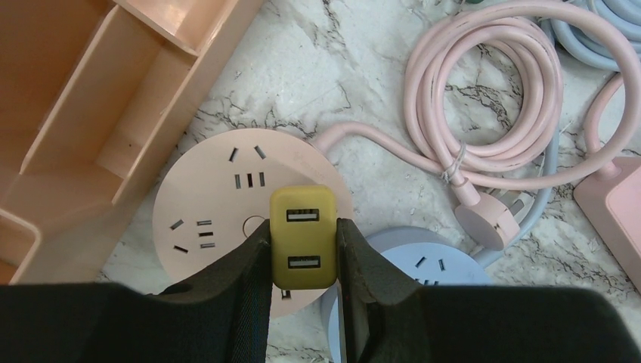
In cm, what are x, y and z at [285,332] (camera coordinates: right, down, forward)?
(-2.6, 9.9, 22.1)

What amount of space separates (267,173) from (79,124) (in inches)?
3.39

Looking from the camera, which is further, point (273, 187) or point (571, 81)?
point (571, 81)

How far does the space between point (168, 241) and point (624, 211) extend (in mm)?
274

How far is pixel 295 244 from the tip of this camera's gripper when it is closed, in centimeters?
2.3

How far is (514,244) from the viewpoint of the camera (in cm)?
22.9

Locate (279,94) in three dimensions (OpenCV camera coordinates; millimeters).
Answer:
(-26, -54, 195)

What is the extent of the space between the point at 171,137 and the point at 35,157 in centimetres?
5.8

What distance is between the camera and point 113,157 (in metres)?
0.178

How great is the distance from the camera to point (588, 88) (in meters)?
0.216

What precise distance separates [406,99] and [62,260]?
189 mm

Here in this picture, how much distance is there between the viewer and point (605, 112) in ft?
0.722

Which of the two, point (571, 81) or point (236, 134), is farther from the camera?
point (571, 81)

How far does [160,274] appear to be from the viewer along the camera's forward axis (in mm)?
205

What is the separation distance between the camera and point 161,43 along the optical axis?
167 mm

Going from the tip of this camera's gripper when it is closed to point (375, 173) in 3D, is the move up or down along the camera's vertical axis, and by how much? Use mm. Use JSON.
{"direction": "up", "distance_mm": 26}

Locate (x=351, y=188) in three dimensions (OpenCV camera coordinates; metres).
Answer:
(0.018, 0.002, 0.210)

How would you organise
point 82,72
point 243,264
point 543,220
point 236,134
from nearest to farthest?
point 243,264
point 82,72
point 236,134
point 543,220

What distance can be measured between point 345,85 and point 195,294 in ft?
0.526

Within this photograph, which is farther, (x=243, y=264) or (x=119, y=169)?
(x=119, y=169)

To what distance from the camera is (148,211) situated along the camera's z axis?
0.198 metres

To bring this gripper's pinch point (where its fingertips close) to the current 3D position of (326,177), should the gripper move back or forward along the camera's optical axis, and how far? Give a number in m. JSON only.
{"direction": "forward", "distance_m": 0.026}

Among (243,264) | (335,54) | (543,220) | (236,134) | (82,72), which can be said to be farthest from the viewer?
(543,220)

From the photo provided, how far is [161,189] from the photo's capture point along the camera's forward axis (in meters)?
0.168

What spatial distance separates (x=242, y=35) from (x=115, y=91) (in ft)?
0.238

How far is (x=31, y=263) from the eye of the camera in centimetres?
11.2

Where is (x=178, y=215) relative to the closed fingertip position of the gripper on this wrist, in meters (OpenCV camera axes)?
(-0.069, -0.003, 0.022)
